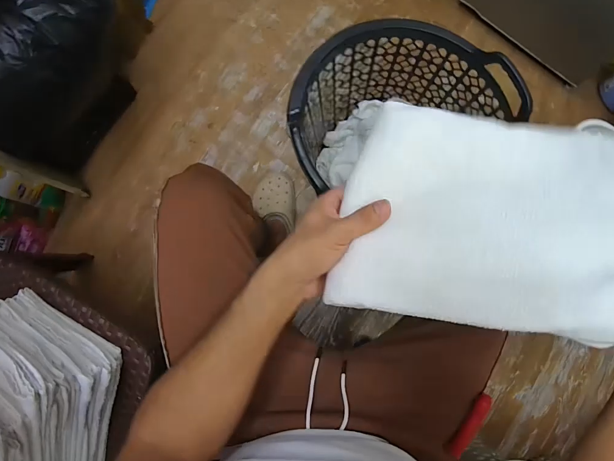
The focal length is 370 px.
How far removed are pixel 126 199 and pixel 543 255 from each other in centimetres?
100.7

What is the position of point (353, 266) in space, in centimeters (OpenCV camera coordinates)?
(4.1, 3.2, 32.9)

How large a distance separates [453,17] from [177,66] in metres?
0.910

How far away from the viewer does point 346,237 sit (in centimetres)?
33.1

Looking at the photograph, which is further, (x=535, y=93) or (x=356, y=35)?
(x=535, y=93)

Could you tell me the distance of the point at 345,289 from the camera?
324 mm

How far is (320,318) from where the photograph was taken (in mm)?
938

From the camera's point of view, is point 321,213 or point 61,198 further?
point 61,198

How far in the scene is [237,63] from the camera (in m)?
1.007

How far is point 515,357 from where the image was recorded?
3.036 feet

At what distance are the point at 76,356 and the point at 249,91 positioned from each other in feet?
2.730

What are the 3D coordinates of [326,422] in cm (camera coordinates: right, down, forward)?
(1.9, 22.6, 39.8)

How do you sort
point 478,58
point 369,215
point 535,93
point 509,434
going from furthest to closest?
point 535,93, point 509,434, point 478,58, point 369,215

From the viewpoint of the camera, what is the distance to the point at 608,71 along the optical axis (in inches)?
36.59

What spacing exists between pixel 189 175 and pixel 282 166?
45.2 centimetres

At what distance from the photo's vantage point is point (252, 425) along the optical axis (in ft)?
1.252

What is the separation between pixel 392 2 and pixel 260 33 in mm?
457

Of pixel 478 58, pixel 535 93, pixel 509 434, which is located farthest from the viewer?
pixel 535 93

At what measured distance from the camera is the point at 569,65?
974mm

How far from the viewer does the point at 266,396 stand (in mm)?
405

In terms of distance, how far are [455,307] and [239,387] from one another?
0.665ft

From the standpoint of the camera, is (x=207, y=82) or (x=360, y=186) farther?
(x=207, y=82)

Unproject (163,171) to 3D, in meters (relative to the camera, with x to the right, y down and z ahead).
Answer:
(-0.398, -0.157, 0.971)
